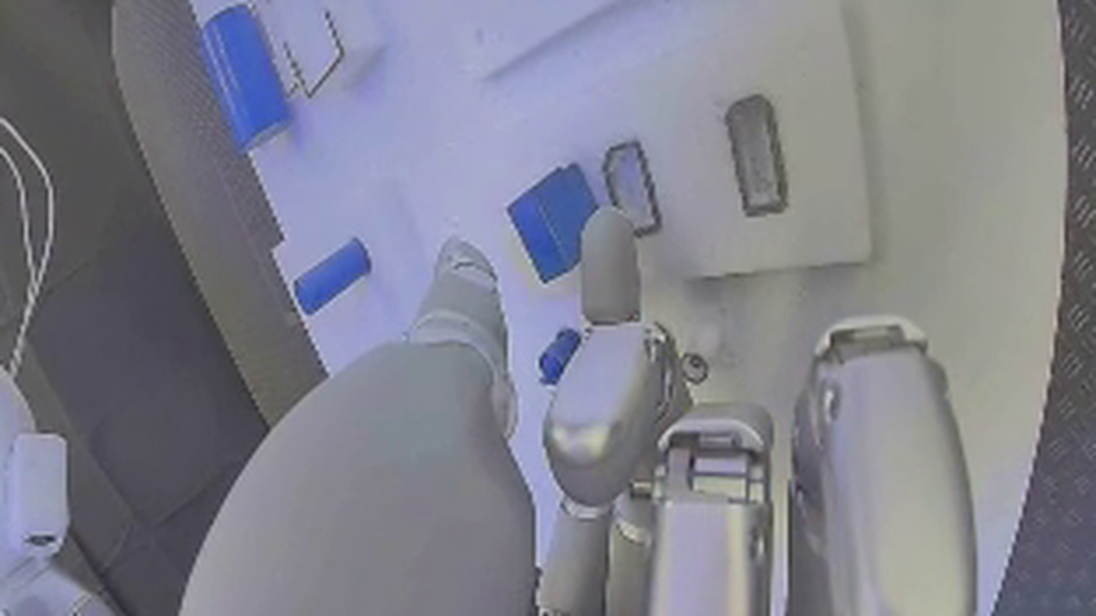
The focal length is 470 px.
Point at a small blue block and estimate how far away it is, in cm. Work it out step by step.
Location: (551, 218)
Edges: (524, 240), (593, 205)
Size in the image = sqrt((593 - 524)^2 + (240 - 205)^2) = 77 px
True size ≈ 2.2 cm
Distance from the camera = focal length * true size / size in the image = 470 * 2.2 / 77 = 13.4 cm
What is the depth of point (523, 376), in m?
0.210
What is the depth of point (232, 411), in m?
0.977
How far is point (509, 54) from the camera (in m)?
0.131
